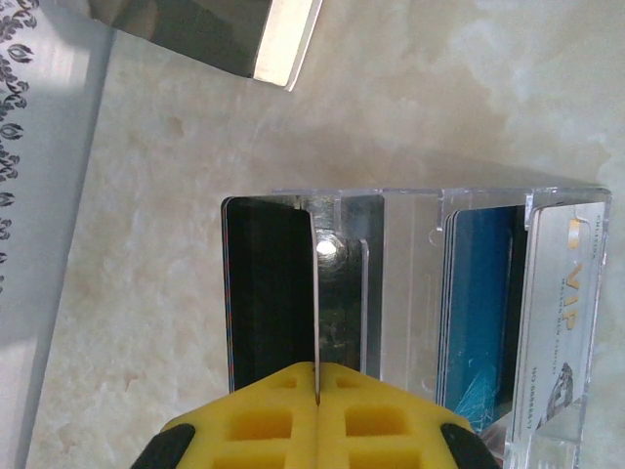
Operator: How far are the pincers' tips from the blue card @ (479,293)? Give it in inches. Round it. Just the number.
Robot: 3
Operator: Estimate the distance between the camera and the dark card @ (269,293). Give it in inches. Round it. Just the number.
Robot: 5
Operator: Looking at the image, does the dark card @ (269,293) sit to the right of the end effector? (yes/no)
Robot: No.
